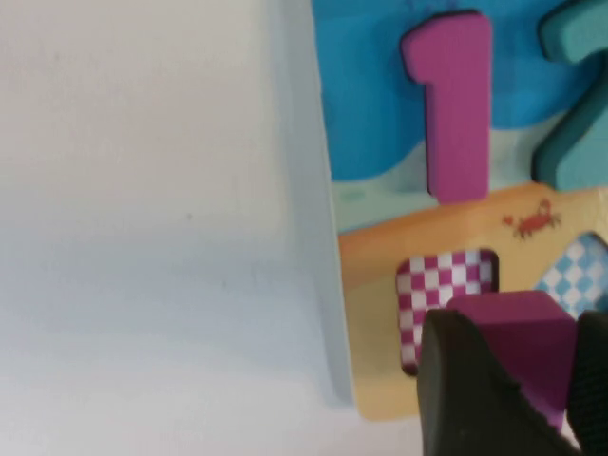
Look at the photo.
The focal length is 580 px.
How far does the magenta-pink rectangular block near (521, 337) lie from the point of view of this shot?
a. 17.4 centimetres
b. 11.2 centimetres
b. 11.2 centimetres
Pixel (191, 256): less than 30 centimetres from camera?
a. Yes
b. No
a. Yes
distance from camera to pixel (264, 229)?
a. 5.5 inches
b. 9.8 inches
a. 5.5 inches
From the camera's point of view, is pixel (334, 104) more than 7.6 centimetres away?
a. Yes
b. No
a. Yes
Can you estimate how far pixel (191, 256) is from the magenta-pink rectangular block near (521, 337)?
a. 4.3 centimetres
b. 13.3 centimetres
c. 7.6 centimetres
c. 7.6 centimetres
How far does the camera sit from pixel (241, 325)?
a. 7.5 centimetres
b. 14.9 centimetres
b. 14.9 centimetres
